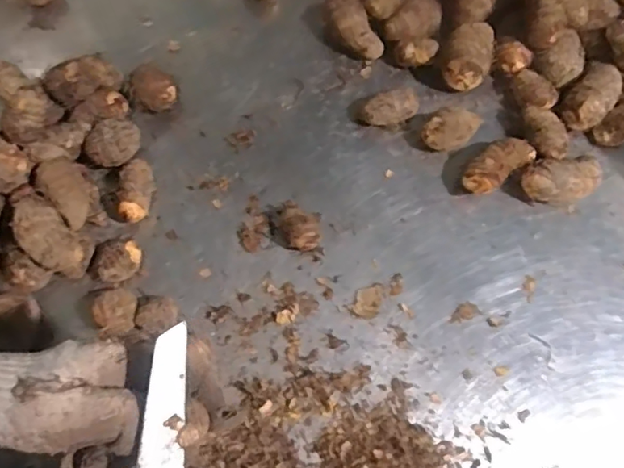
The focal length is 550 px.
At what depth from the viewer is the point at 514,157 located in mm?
581

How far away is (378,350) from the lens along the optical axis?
53.7 centimetres

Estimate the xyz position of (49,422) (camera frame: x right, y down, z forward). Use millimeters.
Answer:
(-136, 98, 278)

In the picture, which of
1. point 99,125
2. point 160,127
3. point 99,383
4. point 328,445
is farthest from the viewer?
point 160,127

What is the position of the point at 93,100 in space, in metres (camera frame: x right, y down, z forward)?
(-0.239, -0.146, 0.585)

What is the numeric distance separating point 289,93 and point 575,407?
17.39 inches

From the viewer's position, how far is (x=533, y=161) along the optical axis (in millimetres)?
579

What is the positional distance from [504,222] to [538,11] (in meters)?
0.226

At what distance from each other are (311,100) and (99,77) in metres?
0.234

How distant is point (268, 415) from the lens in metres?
0.508

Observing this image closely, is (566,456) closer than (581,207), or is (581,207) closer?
(566,456)

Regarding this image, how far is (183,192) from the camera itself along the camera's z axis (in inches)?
23.41

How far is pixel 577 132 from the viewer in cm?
61.5

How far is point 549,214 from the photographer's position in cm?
59.3

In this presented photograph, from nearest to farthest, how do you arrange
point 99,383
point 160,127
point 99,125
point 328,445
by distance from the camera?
1. point 99,383
2. point 328,445
3. point 99,125
4. point 160,127

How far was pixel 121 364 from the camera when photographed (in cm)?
30.5

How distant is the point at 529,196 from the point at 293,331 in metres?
0.283

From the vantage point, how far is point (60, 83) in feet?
1.845

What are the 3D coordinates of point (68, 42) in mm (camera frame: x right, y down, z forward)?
(-302, -237, 663)

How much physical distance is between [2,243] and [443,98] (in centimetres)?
50.9

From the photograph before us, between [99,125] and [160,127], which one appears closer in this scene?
[99,125]

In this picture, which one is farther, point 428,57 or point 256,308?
point 428,57

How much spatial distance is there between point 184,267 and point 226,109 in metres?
0.194
